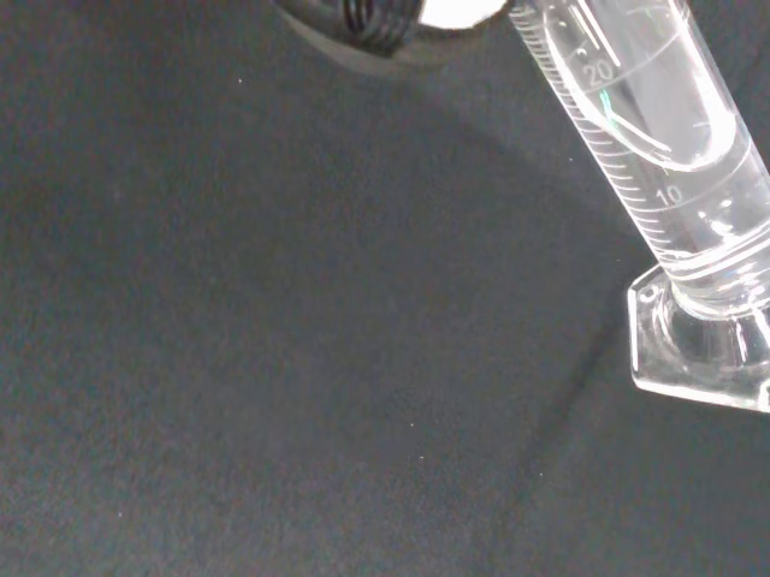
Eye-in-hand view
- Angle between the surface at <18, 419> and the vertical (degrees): 90°
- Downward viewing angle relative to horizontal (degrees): 79°
